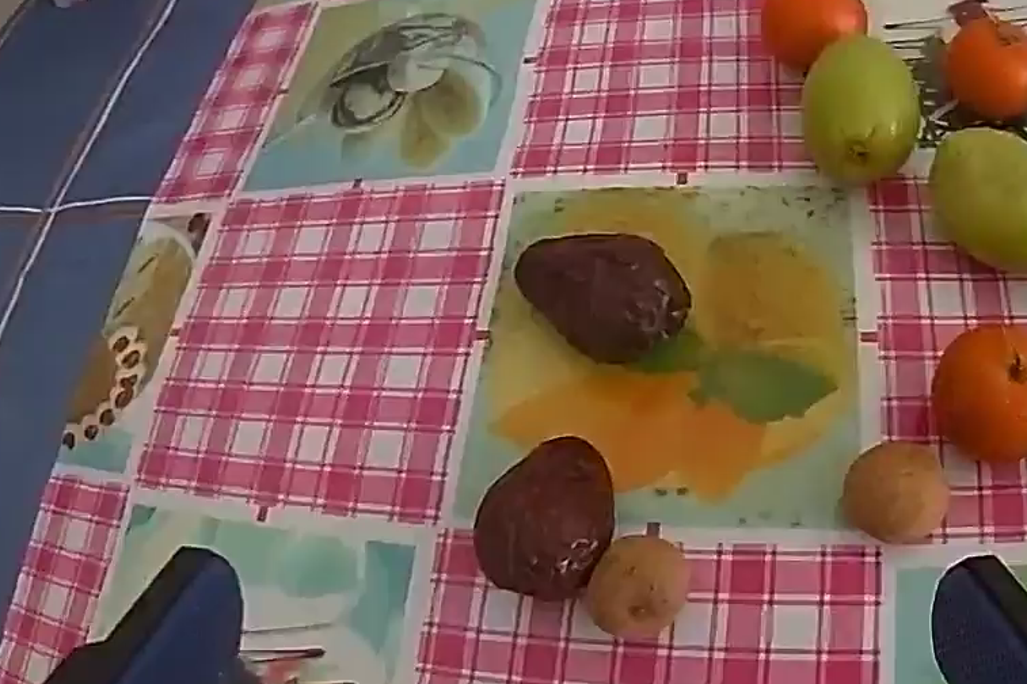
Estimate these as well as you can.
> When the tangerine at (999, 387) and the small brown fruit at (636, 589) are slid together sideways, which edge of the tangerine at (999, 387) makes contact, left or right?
left
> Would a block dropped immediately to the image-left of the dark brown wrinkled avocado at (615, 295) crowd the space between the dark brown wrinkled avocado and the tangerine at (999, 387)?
no
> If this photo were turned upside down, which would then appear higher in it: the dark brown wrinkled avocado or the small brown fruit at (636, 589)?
the small brown fruit
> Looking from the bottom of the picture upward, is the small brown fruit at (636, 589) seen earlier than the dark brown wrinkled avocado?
yes
